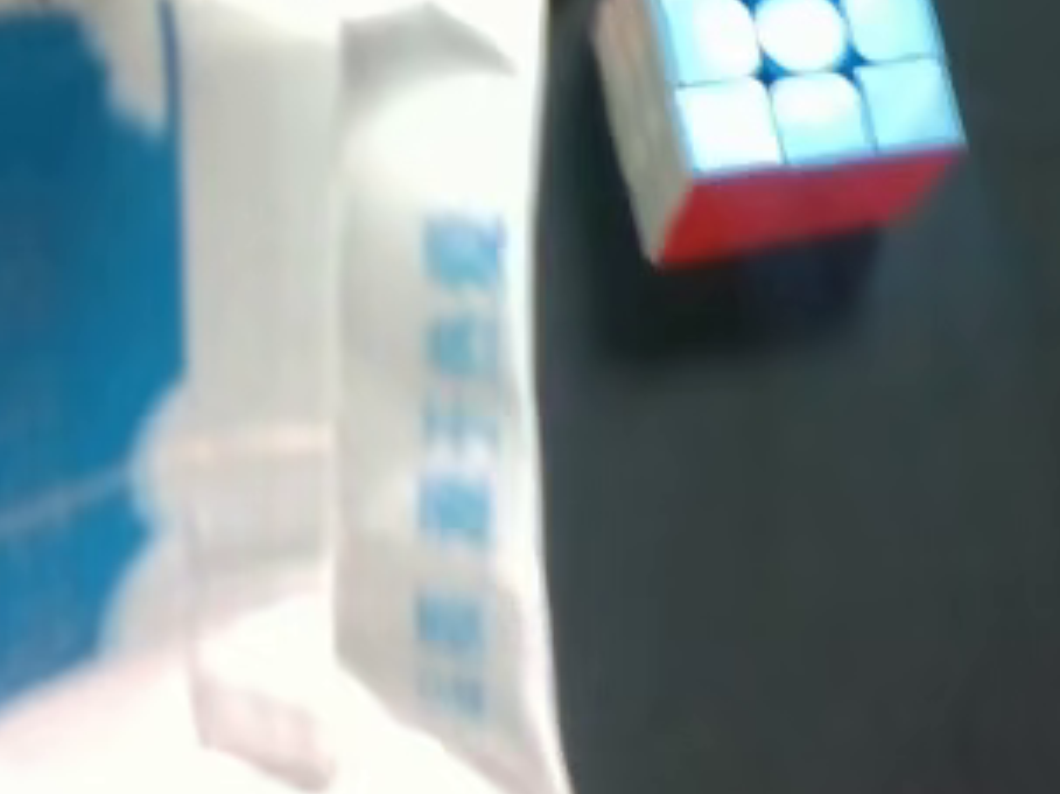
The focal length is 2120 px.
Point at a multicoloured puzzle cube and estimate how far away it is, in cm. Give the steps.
Pixel: (778, 85)
Opposite edges: (606, 102), (935, 36)
Apparent span = sqrt((935 - 606)^2 + (102 - 36)^2) = 336 px
Real span ≈ 7.2 cm
Depth = focal length * real span / apparent span = 2120 * 7.2 / 336 = 45.4 cm
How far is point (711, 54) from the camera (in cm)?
41.4
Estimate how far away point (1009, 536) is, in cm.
46.2
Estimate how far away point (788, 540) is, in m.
0.451
